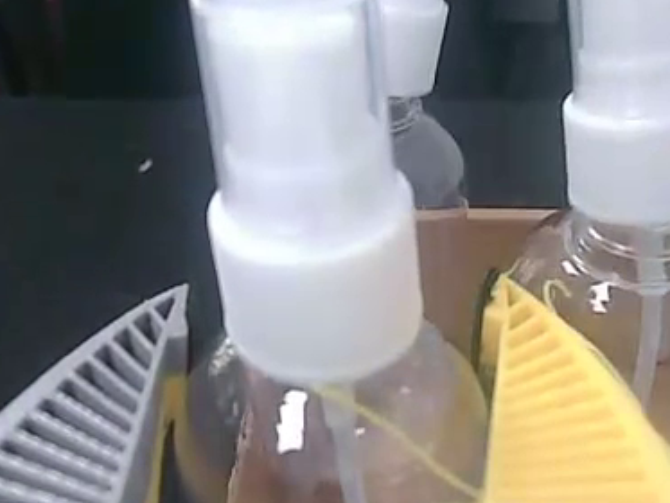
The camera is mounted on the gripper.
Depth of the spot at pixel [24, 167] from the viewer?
Estimated at 36.7 centimetres.

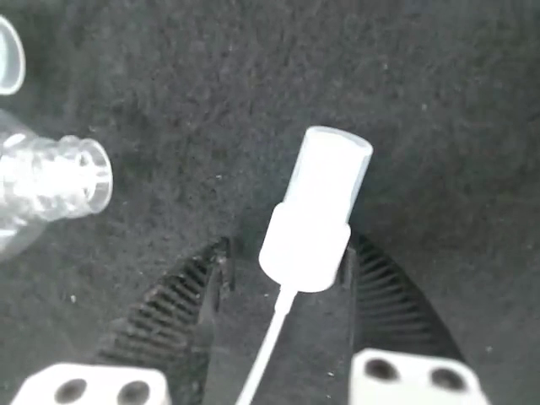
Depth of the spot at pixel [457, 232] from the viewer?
Estimated at 11.7 centimetres.

